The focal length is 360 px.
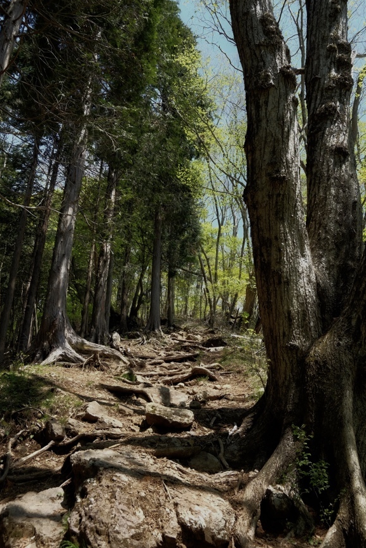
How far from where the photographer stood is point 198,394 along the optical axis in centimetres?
591

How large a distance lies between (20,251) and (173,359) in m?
6.64

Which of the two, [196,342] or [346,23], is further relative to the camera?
[196,342]

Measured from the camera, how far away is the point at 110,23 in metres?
6.70

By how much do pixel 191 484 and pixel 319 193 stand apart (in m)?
2.87

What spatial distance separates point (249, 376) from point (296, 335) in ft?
13.4

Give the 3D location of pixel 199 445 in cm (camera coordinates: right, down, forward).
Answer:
(17, 174, 367)

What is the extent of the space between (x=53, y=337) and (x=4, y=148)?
3845 millimetres

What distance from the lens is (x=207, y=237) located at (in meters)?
22.6

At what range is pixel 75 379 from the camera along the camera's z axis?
6212 mm

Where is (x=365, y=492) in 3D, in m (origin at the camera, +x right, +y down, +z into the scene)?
(1.20, 1.44, 2.36)

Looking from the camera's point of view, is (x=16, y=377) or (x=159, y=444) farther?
(x=16, y=377)

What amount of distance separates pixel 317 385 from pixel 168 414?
2.07m

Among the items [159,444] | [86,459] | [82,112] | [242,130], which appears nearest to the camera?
[86,459]

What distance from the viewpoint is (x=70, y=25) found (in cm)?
659

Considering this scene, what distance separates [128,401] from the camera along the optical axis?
568 centimetres

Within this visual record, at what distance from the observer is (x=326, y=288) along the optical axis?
327 centimetres

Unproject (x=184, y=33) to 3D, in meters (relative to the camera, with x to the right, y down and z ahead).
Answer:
(0.08, -11.67, 16.79)

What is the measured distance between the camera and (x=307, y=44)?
12.7 feet

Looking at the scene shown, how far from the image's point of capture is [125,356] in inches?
382

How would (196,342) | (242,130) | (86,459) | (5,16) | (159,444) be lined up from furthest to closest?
(242,130)
(196,342)
(5,16)
(159,444)
(86,459)

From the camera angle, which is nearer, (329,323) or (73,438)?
(329,323)

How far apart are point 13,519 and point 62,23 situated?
7.60 metres
